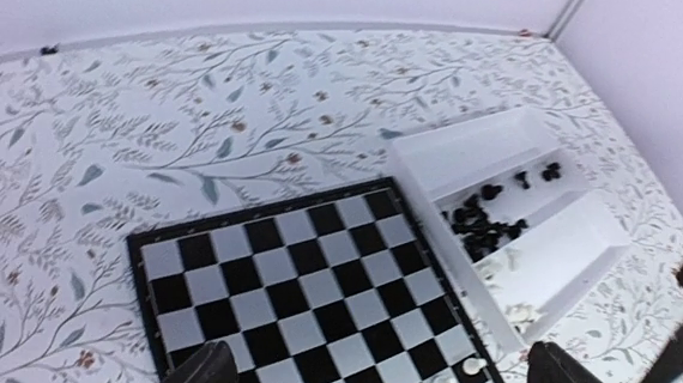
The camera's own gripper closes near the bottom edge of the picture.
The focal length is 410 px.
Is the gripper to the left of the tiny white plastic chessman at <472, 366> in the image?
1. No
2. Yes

2

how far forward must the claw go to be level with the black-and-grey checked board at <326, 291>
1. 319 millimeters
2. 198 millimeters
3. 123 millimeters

2

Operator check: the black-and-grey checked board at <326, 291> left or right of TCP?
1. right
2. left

2

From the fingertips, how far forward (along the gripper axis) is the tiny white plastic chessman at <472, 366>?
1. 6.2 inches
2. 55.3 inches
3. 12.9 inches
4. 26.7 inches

1

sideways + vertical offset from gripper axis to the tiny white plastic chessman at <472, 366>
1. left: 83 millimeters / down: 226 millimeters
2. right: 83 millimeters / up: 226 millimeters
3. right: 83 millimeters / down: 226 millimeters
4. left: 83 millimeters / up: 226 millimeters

3

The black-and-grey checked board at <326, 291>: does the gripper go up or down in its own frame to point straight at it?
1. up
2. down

2

